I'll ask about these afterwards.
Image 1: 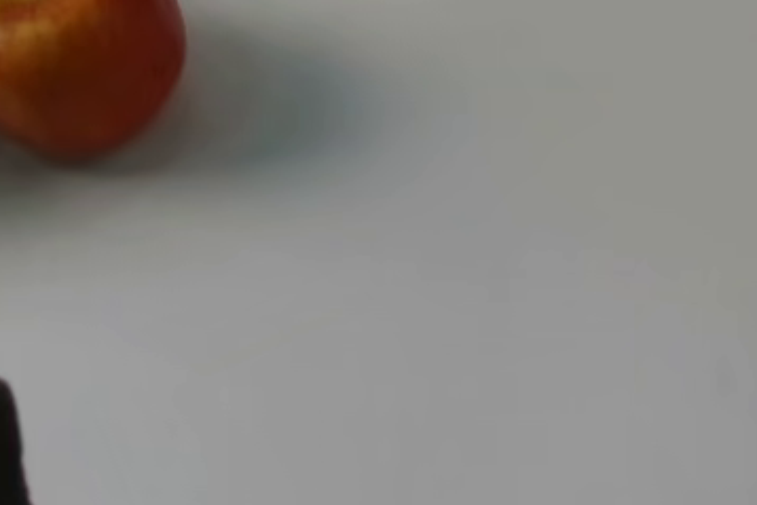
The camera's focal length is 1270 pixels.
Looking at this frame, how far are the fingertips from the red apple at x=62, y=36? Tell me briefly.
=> Distance is 32.7 cm.
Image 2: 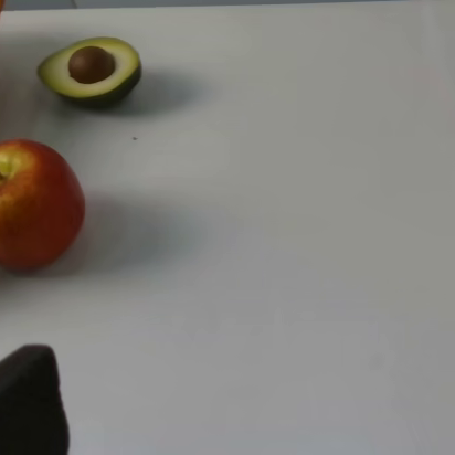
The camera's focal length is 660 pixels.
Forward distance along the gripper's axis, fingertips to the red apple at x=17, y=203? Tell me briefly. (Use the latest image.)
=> 27.7 cm or so.
